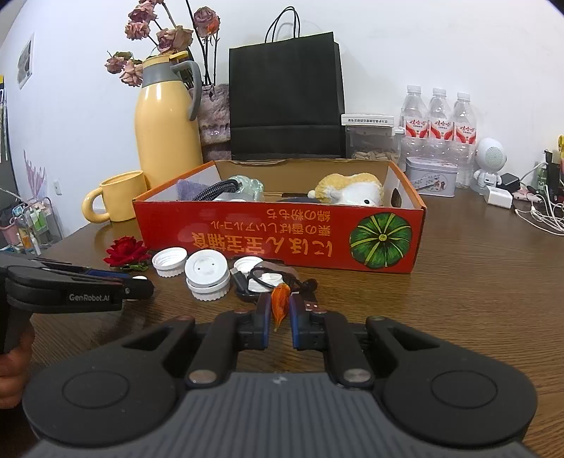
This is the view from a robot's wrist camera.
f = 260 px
What's the distance from my viewpoint to the spot at pixel x=149, y=124 in mm? A rough figure will do. Number only.
437

how far behind the spot at pixel x=160, y=240, depth-wise, is the spot at pixel x=272, y=106 in mm? A rough figure will do. Number only.
216

What distance separates the spot at pixel x=334, y=226 from the camera in mm? A rough figure will do. Number only.
237

I need to know: is the spot at pixel x=109, y=113 nearer the camera than the spot at pixel x=385, y=24 is?
No.

